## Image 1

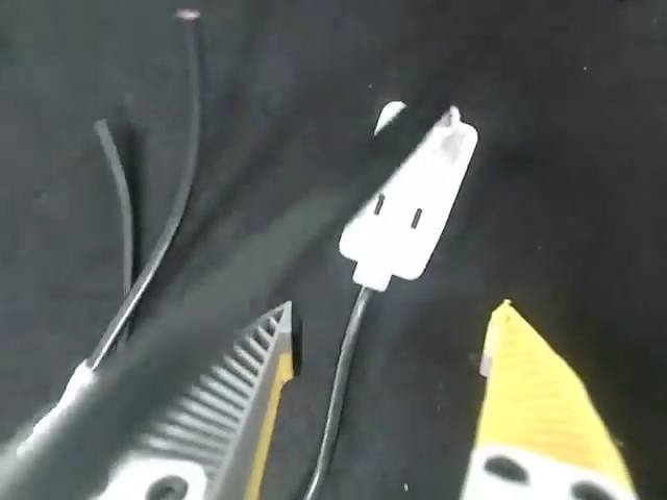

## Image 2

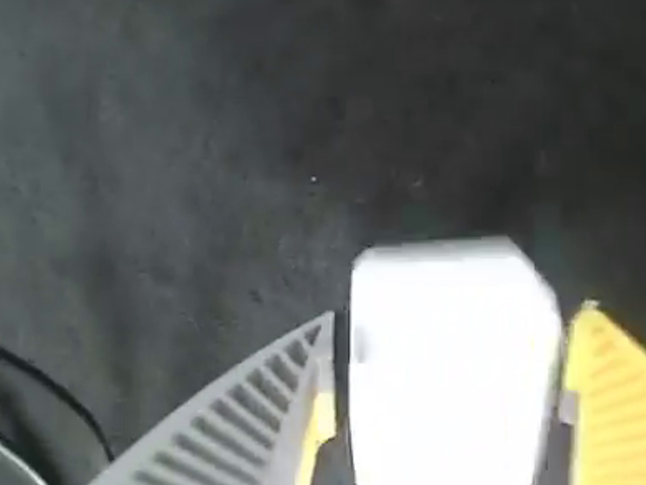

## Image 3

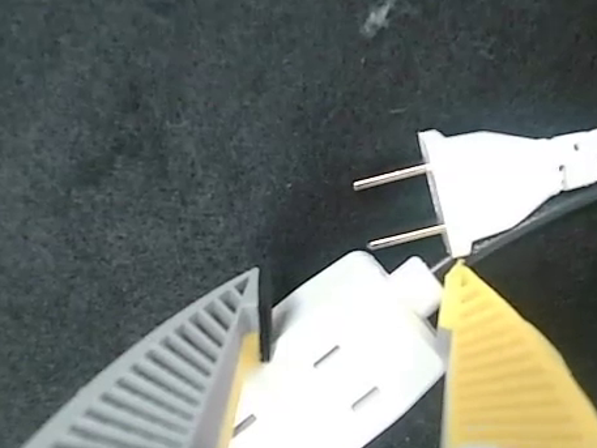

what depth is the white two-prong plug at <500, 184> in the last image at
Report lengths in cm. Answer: 11.1
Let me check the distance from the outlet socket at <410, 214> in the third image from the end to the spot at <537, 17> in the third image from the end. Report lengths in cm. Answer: 7.6
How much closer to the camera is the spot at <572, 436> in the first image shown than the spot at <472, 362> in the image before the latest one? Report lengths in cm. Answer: 3.6
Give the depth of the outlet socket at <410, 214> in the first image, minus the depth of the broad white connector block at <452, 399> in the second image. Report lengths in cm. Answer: 4.9
